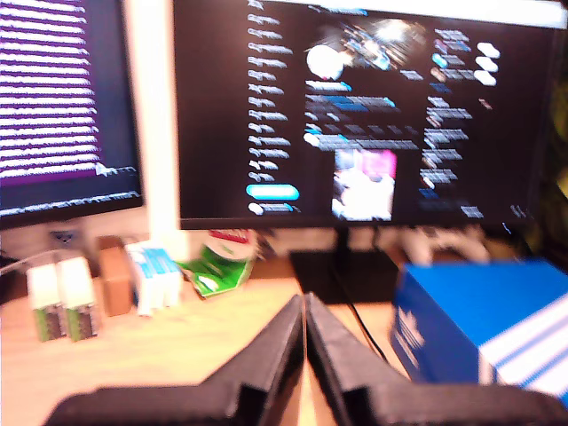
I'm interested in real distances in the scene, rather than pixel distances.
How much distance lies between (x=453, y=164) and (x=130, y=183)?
1.548ft

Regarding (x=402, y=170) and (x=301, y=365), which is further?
(x=402, y=170)

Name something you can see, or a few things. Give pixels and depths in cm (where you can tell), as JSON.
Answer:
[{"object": "green wrapper", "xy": [214, 271], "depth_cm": 65.0}, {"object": "blue shoebox", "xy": [484, 324], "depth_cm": 38.6}, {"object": "wooden desk", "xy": [178, 341], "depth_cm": 50.6}, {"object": "black cable", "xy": [371, 338]}]

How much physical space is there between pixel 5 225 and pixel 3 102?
144 mm

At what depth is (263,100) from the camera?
1.714 ft

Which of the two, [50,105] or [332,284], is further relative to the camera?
[332,284]

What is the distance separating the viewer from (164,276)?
0.55 metres

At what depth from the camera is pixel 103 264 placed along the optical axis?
1.852ft

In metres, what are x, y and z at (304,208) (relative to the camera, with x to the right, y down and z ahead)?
(0.015, -0.019, 0.578)

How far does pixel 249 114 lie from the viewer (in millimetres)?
524

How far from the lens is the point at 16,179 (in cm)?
47.1

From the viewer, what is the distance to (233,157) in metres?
0.54

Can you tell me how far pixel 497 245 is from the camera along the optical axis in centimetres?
78.3

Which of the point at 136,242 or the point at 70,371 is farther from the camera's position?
the point at 136,242

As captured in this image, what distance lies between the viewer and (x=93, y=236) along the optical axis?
0.63 meters

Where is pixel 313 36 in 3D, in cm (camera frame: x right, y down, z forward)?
(2.5, -23.6, 51.4)

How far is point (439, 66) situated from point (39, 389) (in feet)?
2.05

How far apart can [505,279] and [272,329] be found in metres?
0.45
